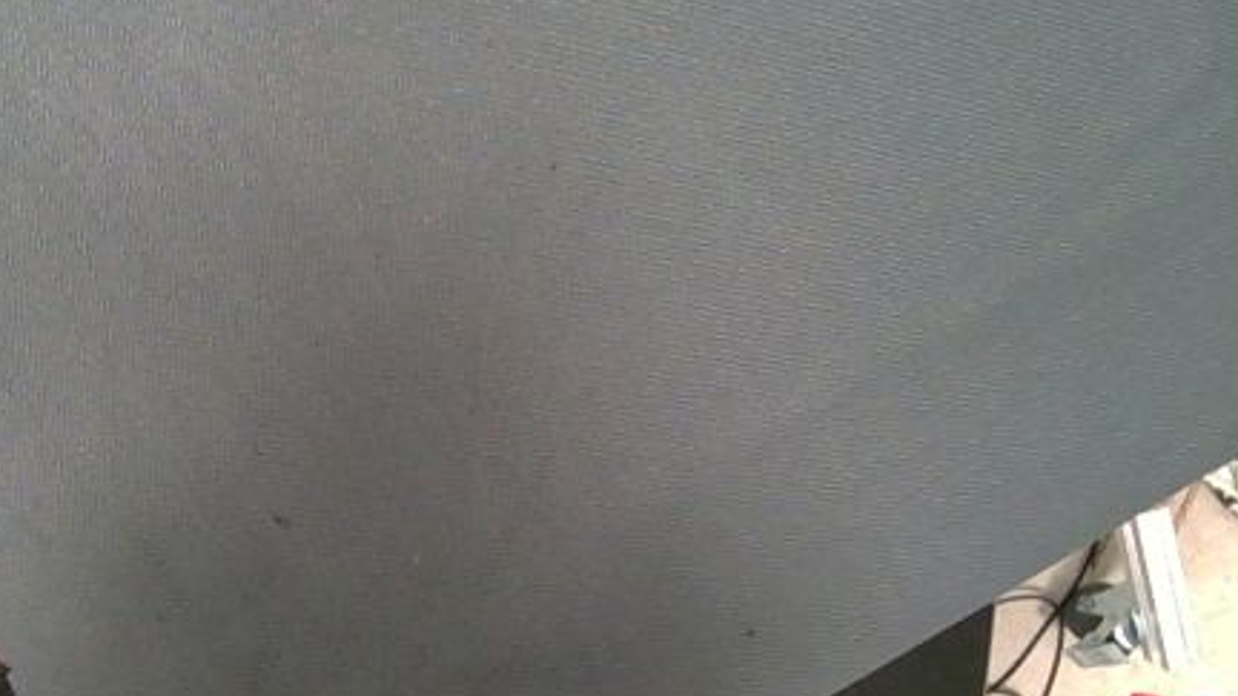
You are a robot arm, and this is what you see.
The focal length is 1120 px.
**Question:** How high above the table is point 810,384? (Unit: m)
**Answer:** roughly 0.000 metres

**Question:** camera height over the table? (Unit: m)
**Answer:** roughly 0.193 metres

